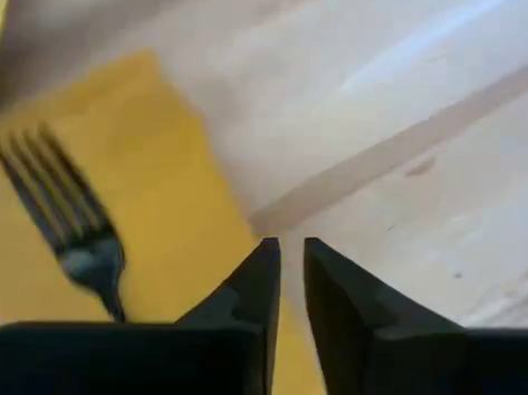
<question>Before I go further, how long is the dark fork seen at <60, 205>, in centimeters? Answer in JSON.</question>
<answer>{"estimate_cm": 8.0}</answer>
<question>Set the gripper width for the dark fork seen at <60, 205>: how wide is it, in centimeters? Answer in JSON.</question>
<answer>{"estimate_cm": 2.6}</answer>
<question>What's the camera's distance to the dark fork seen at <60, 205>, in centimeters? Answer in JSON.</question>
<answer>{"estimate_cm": 14.6}</answer>
